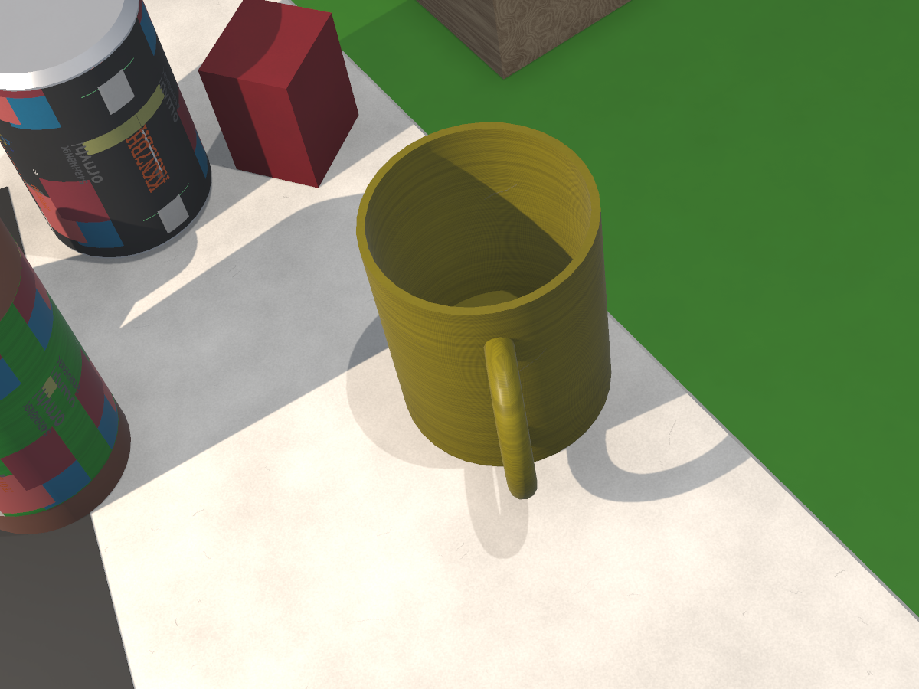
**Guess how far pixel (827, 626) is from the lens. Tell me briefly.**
46.8 centimeters, roughly.

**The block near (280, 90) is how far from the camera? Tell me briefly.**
Roughly 55.6 centimeters.

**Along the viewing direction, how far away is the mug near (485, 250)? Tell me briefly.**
Somewhere near 53.5 centimeters.

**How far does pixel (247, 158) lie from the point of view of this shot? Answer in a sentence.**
Its depth is about 60.5 centimeters.

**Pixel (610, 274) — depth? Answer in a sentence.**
I'd estimate 152.8 centimeters.

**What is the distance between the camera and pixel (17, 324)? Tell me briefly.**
About 44.9 centimeters from the camera.

